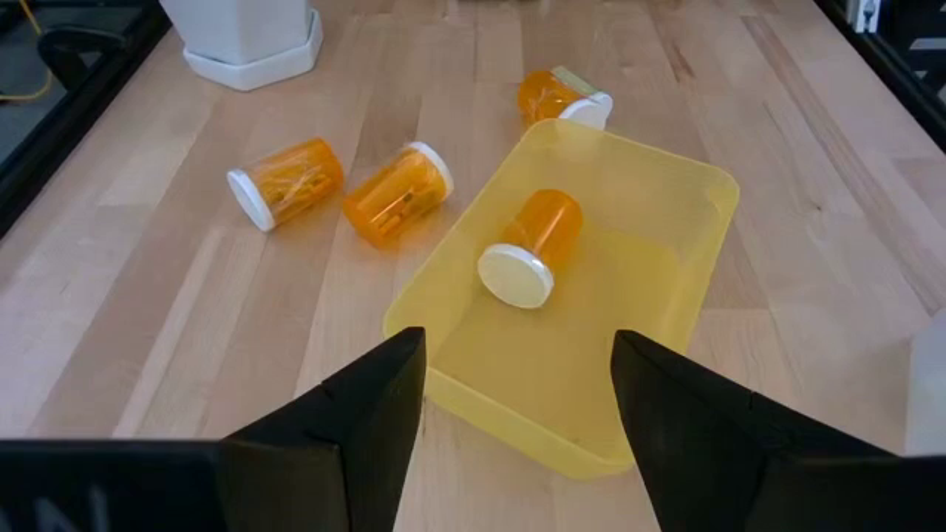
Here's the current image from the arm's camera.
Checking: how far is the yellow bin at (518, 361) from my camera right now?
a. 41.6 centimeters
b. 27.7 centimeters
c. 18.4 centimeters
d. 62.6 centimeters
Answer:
b
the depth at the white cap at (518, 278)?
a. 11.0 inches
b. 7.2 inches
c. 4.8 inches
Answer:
a
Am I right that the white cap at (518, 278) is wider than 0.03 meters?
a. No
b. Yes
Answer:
b
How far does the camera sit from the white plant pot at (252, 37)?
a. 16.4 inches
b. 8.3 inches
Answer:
a
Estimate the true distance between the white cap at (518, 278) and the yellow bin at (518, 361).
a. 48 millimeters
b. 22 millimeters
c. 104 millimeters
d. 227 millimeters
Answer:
a
